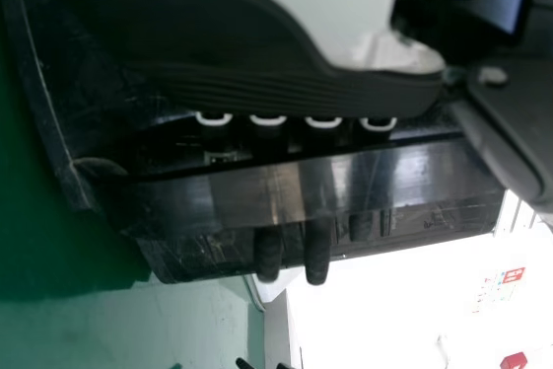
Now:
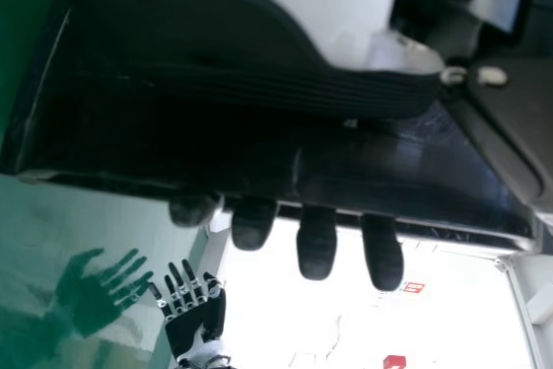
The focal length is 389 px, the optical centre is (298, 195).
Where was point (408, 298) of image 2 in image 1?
[510, 290]
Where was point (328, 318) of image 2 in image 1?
[428, 342]
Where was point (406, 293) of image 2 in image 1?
[506, 285]
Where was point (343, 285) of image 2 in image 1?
[432, 298]
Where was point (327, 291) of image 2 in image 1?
[418, 309]
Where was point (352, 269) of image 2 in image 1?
[441, 279]
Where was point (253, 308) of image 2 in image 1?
[340, 361]
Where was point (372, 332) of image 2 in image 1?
[480, 339]
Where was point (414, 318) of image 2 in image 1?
[522, 306]
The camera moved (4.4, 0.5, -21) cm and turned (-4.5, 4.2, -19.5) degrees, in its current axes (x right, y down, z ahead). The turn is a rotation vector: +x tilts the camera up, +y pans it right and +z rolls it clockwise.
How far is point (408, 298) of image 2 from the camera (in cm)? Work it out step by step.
In image 1: (510, 290)
Lens distortion: too large to triangulate
Depth by eye ≈ 118.7 cm
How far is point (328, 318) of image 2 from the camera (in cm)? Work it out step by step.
In image 1: (428, 342)
Lens distortion: too large to triangulate
Depth by eye ≈ 125.9 cm
